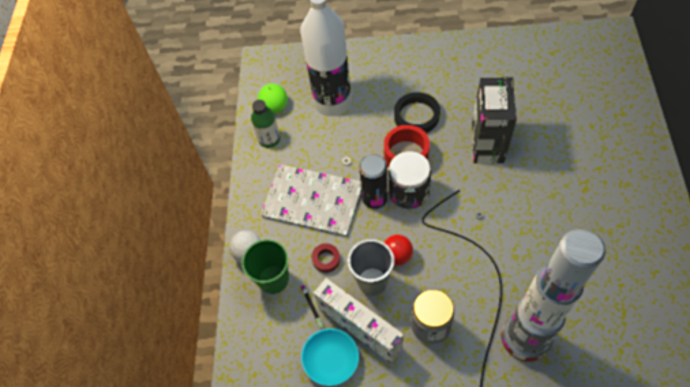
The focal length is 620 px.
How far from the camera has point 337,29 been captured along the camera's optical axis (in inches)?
48.01

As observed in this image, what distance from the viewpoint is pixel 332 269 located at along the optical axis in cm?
122.0

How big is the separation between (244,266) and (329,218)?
0.22m

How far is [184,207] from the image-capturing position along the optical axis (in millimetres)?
1814

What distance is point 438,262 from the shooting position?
1225 mm

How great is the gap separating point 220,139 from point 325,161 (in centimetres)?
98.8

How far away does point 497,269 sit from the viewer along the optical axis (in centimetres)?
120.5

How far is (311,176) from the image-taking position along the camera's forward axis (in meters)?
1.33

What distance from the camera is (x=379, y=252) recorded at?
1.17m

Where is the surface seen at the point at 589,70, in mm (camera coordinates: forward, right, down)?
(1432, 544, -274)

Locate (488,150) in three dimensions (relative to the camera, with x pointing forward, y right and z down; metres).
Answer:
(1.288, 0.292, -0.087)

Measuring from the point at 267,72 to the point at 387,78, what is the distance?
29.1cm

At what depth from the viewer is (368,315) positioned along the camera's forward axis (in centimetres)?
109.1

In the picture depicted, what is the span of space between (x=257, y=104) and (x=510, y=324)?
2.177ft
